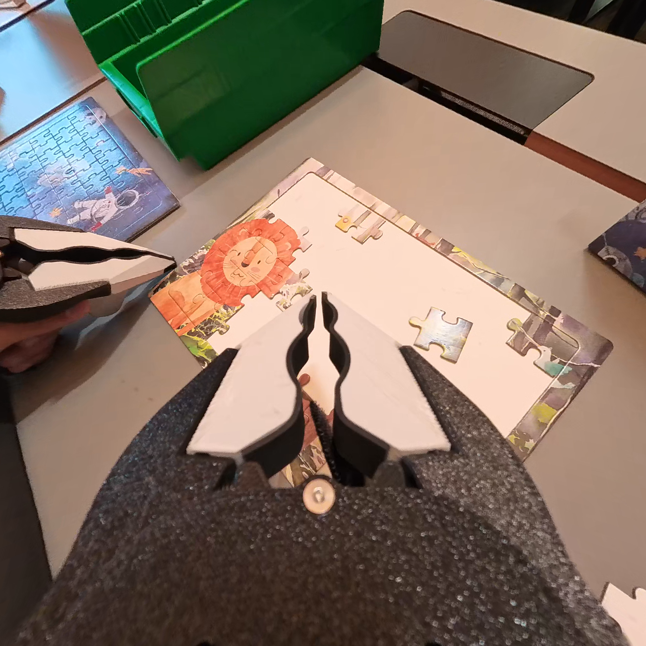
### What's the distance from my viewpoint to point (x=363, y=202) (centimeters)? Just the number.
25.6

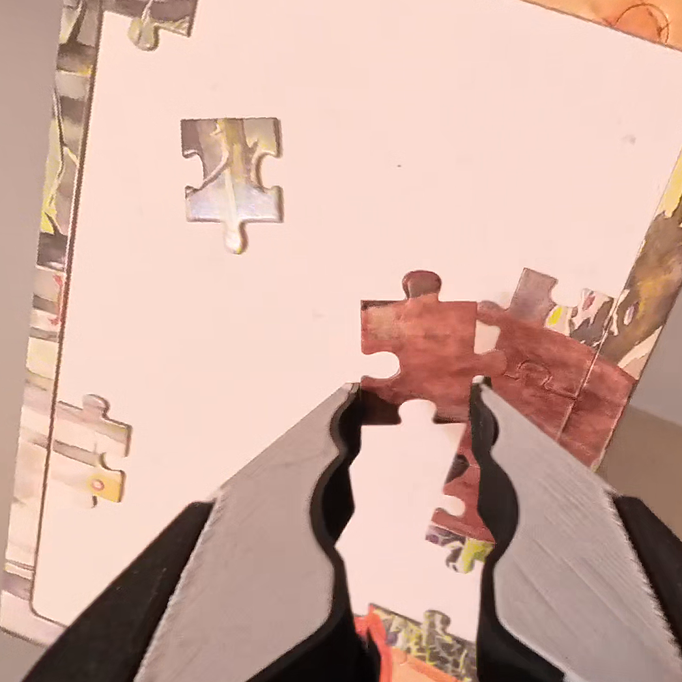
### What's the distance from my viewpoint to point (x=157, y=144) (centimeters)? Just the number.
20.5

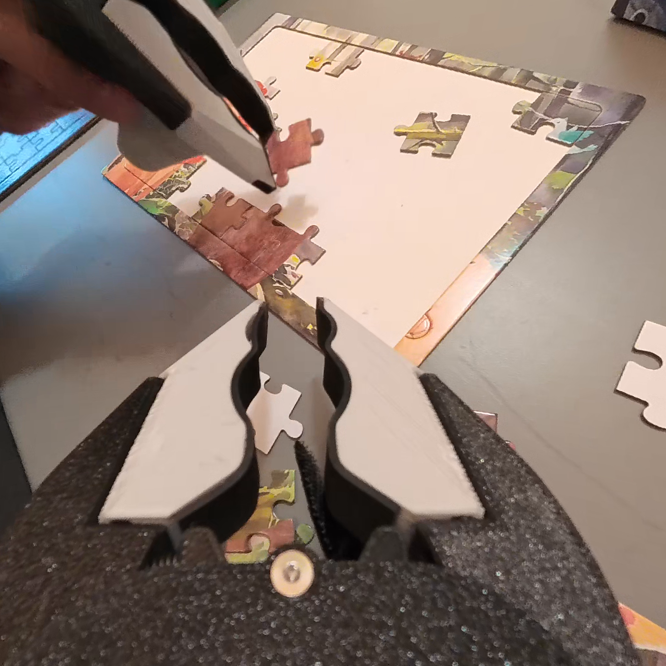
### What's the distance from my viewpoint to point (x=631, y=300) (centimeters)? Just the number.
17.3

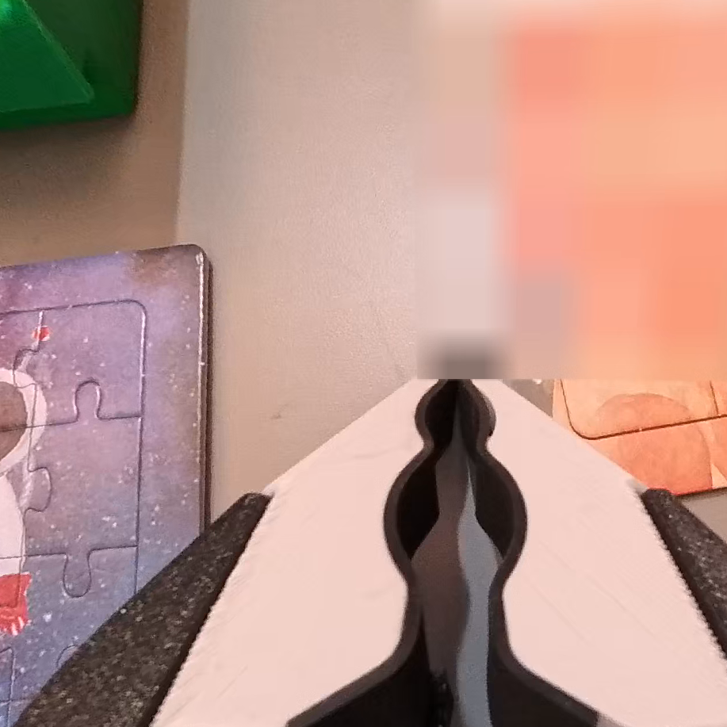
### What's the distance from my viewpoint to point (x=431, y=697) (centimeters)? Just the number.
13.0

